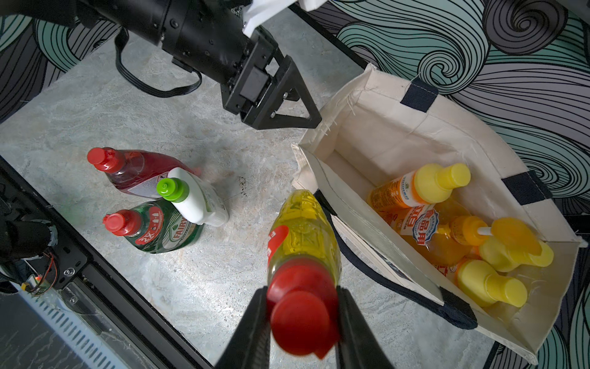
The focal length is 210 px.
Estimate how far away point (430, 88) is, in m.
0.271
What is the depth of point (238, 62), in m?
0.190
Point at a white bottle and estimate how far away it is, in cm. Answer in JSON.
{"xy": [183, 188], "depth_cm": 28.3}
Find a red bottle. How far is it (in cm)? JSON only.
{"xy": [134, 169], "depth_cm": 29.7}
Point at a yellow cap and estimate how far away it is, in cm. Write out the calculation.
Position in the image: (507, 290)
Edge pixels: (502, 301), (510, 277)
Apparent size = √((510 - 502)² + (301 - 277)²) = 25 px
True size ≈ 2.7 cm
Distance = focal length × true size / apparent size = 210 × 2.7 / 25 = 22.7 cm
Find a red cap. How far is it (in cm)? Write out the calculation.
Position in the image: (107, 159)
Edge pixels: (102, 171), (109, 147)
Apparent size = √((109 - 102)² + (171 - 147)²) = 25 px
True size ≈ 3.1 cm
Distance = focal length × true size / apparent size = 210 × 3.1 / 25 = 26.0 cm
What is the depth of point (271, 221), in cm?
46.4
